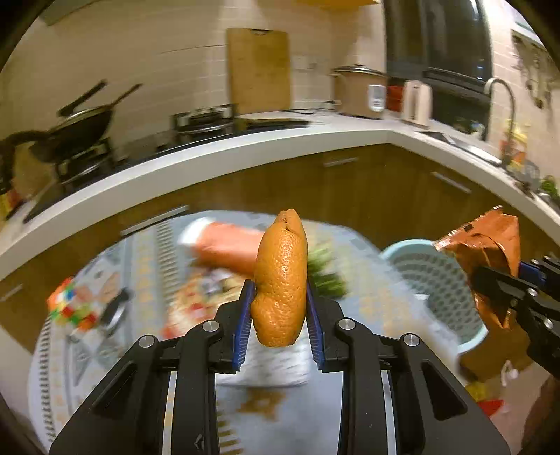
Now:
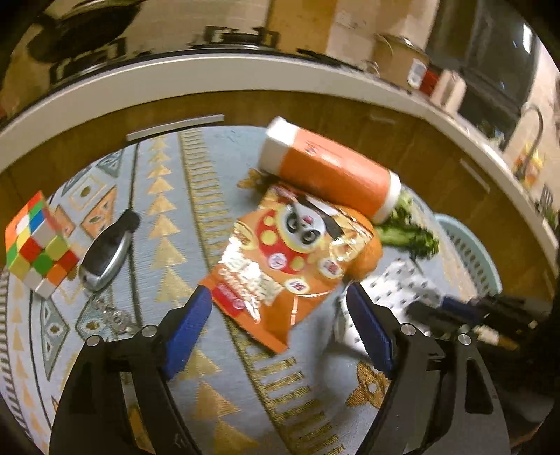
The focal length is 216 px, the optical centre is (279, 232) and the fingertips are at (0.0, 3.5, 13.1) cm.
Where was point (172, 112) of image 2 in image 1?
[150, 210]
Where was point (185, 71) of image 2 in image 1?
[152, 178]
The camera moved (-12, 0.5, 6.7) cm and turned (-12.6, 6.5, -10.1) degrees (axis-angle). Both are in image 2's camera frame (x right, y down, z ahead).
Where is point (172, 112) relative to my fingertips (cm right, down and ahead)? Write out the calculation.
Same point in image 1: (150, 210)
Lens distortion: too large to triangulate
Estimated depth: about 23.2 cm
Right of the camera: about -14.5 cm
Down from the camera: about -16.2 cm
From the fingertips = (right, down, depth) - fingertips = (-14.5, -16.2, 23.2) - (0.0, 3.5, 13.1) = (-14.5, -19.7, 10.1) cm
Between the fingers? no
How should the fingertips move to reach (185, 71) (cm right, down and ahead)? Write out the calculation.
Same point in image 1: (152, 178)
Lens distortion: too large to triangulate
Estimated depth: about 19.1 cm
Right of the camera: about -11.6 cm
Down from the camera: about -19.8 cm
From the fingertips = (right, down, depth) - fingertips = (-11.6, -19.8, 19.1) - (0.0, 3.5, 13.1) = (-11.6, -23.3, 6.0) cm
Between the fingers? no
